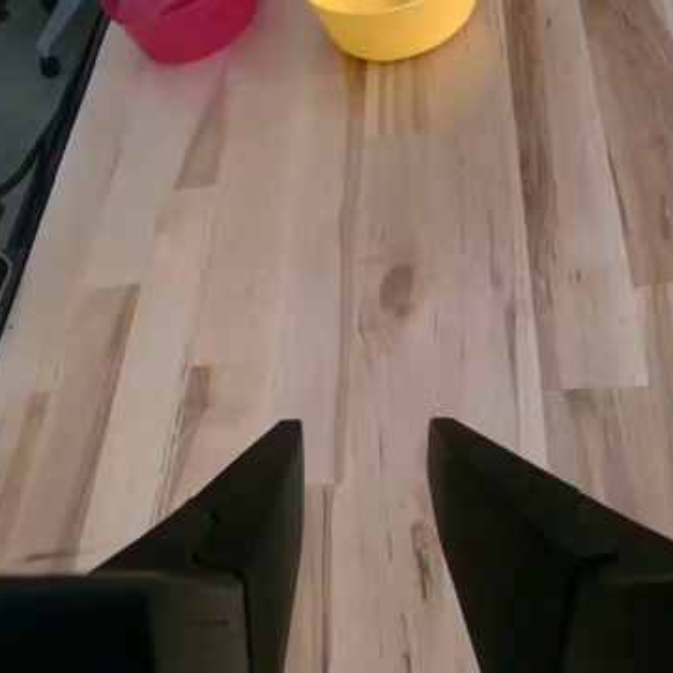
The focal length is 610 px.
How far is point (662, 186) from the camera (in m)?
0.300
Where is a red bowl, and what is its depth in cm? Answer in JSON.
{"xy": [178, 28], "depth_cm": 43.3}
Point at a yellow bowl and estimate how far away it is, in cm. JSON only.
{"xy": [389, 40], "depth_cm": 37.4}
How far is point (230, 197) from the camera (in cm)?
38.1
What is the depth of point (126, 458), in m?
0.316
